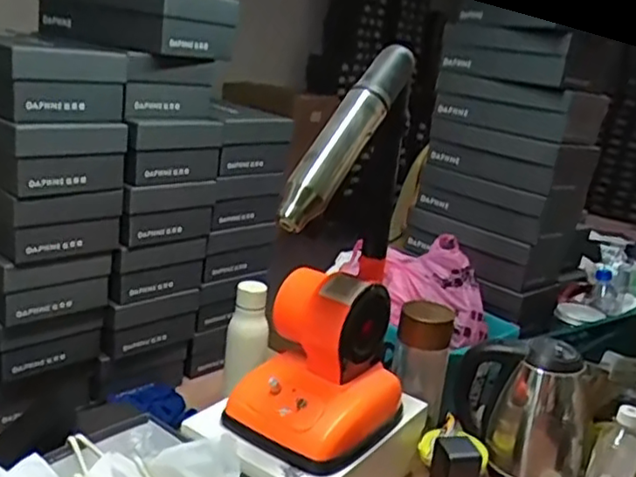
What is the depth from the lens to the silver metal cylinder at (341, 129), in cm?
77.8
